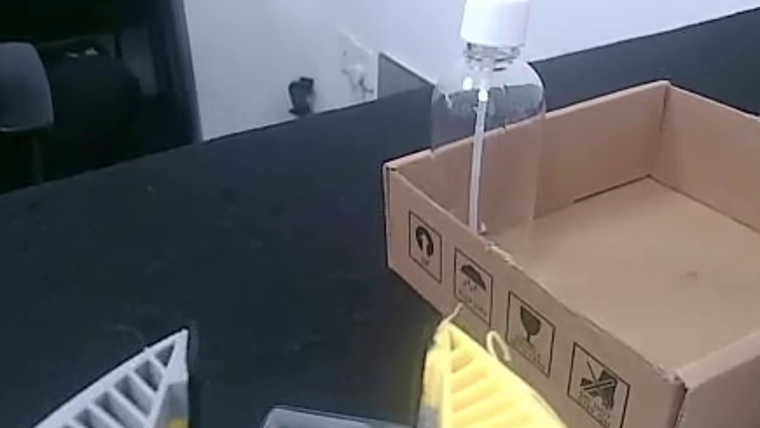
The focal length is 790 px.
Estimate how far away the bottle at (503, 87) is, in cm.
30.7
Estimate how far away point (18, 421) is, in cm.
31.2
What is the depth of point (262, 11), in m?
1.713
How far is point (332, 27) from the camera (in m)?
1.646
